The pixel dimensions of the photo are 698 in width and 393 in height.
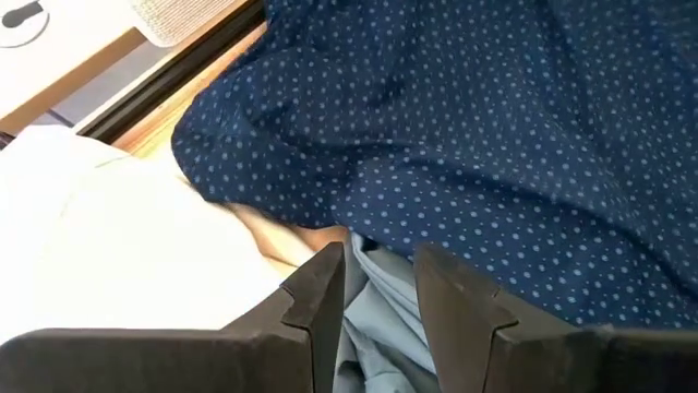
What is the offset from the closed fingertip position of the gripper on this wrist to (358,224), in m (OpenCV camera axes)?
(-0.005, 0.002, 0.184)

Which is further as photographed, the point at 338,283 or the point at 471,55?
the point at 471,55

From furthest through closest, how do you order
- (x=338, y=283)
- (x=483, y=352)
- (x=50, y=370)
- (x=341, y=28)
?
(x=341, y=28), (x=338, y=283), (x=483, y=352), (x=50, y=370)

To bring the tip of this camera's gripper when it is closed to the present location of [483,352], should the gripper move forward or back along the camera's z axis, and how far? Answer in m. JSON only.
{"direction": "back", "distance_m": 0.046}

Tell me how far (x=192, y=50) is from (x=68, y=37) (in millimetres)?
156

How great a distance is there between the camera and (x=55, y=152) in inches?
11.10

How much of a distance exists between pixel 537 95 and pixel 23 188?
470 millimetres

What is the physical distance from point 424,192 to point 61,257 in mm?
287

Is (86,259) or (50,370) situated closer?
(50,370)

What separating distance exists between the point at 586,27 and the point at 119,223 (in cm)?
49.6

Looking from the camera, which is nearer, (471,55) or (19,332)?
(19,332)

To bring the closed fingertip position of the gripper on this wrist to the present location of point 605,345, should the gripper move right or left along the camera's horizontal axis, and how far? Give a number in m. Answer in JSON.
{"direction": "right", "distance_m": 0.017}

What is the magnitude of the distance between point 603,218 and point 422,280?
27.2 cm

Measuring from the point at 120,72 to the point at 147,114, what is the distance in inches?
3.12

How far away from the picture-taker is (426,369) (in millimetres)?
279

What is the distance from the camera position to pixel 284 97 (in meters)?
0.33

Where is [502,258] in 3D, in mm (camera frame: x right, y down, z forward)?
(119, 46, 277)

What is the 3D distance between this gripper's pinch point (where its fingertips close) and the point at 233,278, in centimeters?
20.2

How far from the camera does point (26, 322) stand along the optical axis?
0.843 ft

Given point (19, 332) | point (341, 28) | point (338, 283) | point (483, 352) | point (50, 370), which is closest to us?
point (50, 370)

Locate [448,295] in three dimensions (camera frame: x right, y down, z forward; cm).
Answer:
(2.1, 2.1, 7.8)

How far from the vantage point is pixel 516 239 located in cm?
28.4

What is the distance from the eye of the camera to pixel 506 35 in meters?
0.39

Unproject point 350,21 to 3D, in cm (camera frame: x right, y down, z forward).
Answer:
(-0.1, -18.8, 37.2)

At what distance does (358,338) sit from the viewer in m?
0.28

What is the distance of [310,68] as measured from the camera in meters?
0.34

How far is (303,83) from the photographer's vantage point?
1.105 feet
